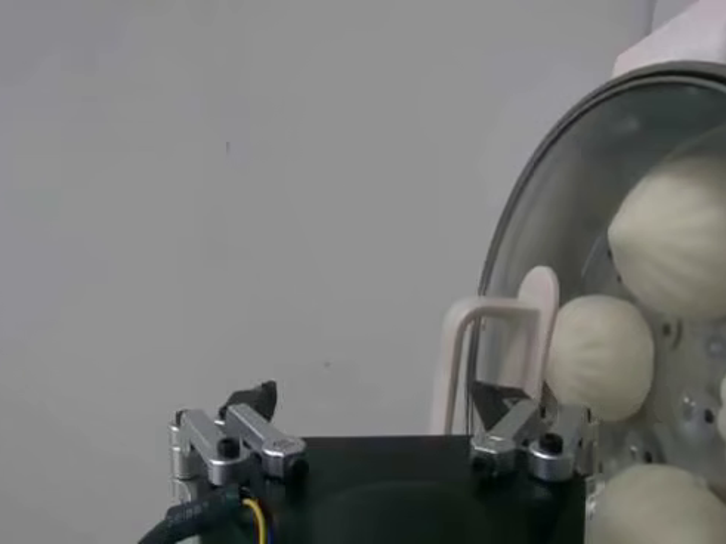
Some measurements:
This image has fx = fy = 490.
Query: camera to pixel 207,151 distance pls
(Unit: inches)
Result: I'd estimate 20.5 inches.
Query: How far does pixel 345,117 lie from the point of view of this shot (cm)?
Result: I'd estimate 53.2 centimetres.
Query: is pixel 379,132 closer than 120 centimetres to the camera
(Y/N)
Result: Y
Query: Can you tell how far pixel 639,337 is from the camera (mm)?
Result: I'd say 277 millimetres.
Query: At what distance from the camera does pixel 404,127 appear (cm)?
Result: 53.8 centimetres or so.
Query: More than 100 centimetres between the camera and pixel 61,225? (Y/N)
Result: N
